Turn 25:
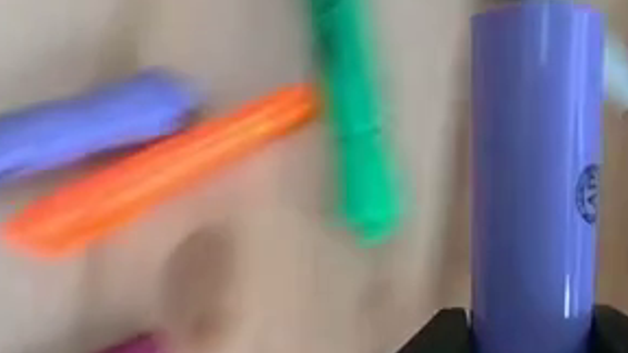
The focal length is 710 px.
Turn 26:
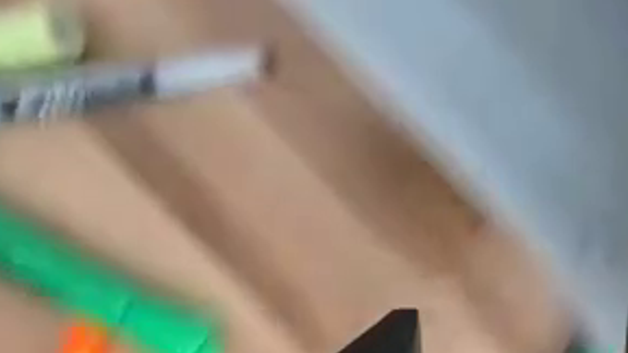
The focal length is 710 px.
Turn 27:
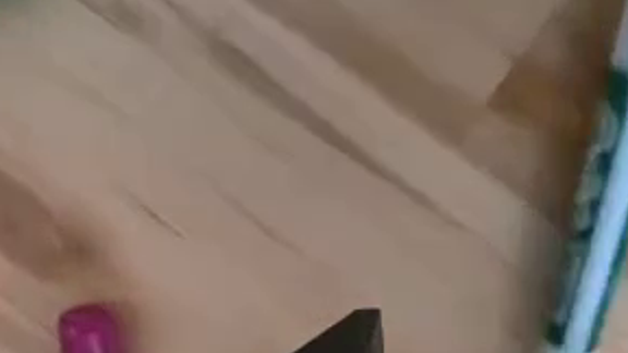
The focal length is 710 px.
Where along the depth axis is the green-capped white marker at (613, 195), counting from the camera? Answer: 102 millimeters.
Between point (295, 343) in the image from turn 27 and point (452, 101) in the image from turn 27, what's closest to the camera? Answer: Point (452, 101) in the image from turn 27.
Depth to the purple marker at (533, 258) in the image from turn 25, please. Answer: 86 millimeters.
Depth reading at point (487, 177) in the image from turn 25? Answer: 92 millimeters.
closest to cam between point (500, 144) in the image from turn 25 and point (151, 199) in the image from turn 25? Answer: Point (500, 144) in the image from turn 25.
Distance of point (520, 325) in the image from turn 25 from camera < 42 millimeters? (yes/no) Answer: No.
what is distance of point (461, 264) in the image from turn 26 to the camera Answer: 206 millimeters.
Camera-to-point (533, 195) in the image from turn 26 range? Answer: 194 millimeters.
